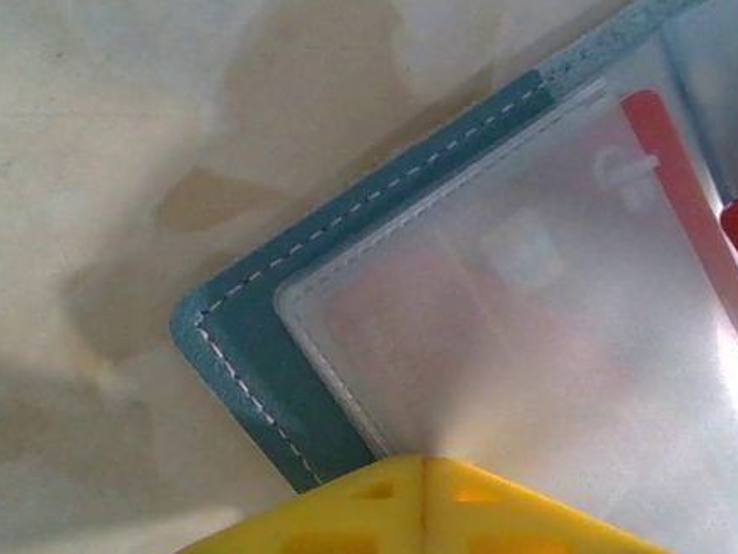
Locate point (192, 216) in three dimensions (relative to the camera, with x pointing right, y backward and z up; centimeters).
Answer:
(-2.2, -8.5, 0.8)

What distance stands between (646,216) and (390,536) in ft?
0.18

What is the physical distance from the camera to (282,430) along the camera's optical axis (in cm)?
9.2

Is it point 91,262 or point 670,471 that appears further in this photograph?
point 670,471

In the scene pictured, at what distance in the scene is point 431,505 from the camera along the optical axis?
0.253 ft

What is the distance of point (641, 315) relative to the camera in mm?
96

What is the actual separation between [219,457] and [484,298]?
0.04m

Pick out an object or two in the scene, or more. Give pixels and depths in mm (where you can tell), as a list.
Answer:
- clear pocket (549, 361)
- worktop (139, 5): 77 mm
- open card holder (248, 329): 88 mm
- brownish stain (310, 55): 83 mm

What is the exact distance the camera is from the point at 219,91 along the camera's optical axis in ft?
0.27

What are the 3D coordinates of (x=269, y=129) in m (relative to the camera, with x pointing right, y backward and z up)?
(-0.012, -0.084, 0.018)

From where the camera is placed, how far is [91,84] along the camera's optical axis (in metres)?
0.08

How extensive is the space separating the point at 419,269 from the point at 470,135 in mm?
19

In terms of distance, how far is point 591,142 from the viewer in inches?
3.51

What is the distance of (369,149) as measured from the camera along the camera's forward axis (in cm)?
8.8

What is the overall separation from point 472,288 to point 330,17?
0.129 feet

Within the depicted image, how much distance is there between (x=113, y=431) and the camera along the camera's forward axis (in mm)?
89
